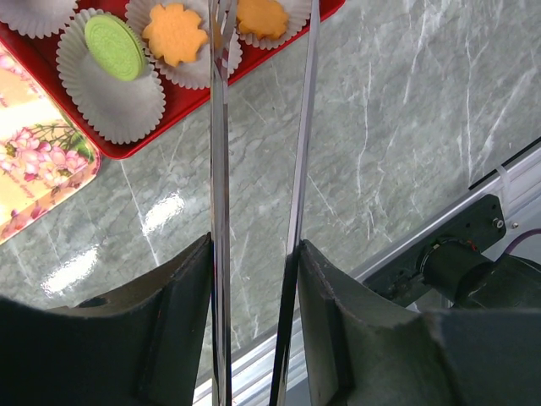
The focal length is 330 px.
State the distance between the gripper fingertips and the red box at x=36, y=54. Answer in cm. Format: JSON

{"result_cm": 19.7}

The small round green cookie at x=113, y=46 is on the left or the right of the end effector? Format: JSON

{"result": "left"}

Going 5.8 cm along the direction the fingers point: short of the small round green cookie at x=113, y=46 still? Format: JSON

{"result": true}

